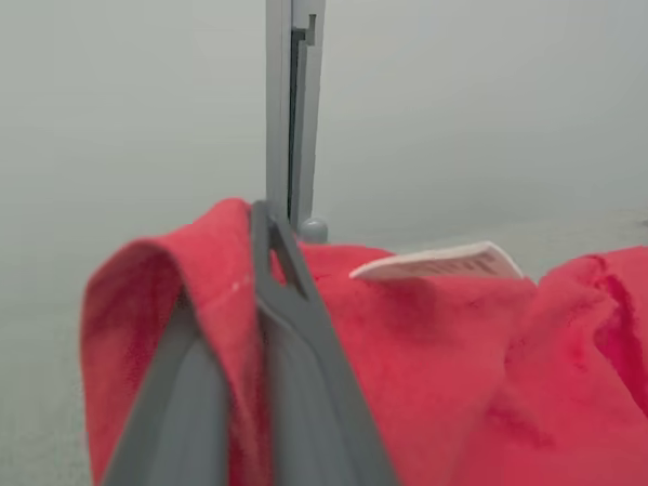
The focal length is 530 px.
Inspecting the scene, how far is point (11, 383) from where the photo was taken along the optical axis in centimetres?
27.3

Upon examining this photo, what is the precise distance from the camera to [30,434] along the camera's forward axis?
0.24 meters

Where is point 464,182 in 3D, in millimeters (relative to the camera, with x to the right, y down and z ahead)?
(193, -85, 753)

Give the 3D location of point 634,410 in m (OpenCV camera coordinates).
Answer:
(0.127, 0.069, 0.239)

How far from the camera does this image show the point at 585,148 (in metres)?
0.81

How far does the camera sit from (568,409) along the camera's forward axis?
0.765 ft

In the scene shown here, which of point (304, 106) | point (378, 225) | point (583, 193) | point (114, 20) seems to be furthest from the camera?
point (583, 193)

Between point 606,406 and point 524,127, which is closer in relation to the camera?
point 606,406

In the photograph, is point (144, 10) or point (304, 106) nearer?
point (144, 10)

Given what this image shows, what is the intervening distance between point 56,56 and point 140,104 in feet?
0.31

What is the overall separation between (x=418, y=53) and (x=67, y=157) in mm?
421

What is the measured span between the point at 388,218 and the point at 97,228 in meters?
0.38

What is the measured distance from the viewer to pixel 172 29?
1.660ft

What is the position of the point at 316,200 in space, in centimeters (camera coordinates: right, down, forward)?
(-1.0, -5.4, 68.1)

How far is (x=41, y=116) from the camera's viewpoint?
496 mm

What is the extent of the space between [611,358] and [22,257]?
0.55 meters

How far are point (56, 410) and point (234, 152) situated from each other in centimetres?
39.1

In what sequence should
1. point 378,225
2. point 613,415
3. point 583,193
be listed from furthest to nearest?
point 583,193
point 378,225
point 613,415

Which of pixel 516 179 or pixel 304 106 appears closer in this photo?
pixel 304 106

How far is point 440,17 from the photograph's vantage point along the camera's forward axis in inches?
24.31

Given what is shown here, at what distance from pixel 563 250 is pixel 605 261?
114 mm

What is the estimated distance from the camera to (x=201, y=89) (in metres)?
0.55

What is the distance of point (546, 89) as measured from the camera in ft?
2.38
